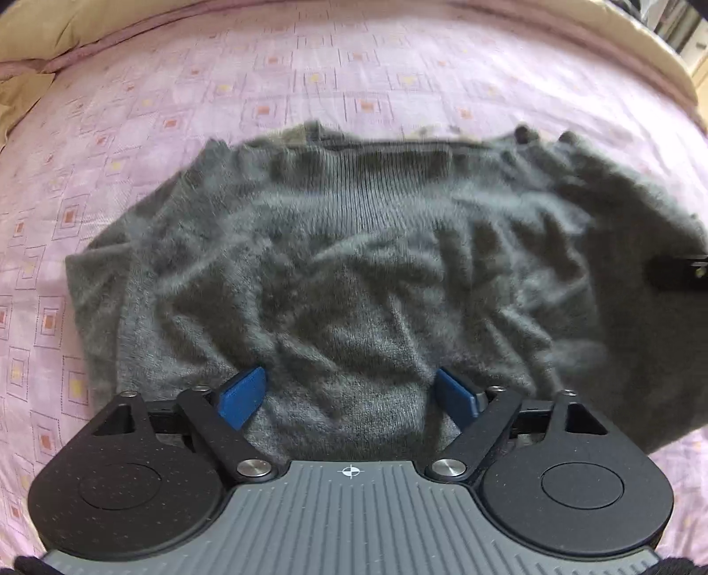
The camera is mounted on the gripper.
Q1. Estimate the distance from the camera to the pink patterned bedsheet at [309, 66].
A1. 25.1 centimeters

Q2. I'm wondering how far the grey knitted sweater at [354, 265] is from the pink patterned bedsheet at [309, 66].
A2. 21.9 centimeters

Q3. What depth would a depth sensor at the camera report for the spot at pixel [268, 43]?
A3. 27.0 centimeters

Q4. distance between the spot at pixel [326, 448] and the spot at pixel [536, 258]?
A4. 15.5 centimeters

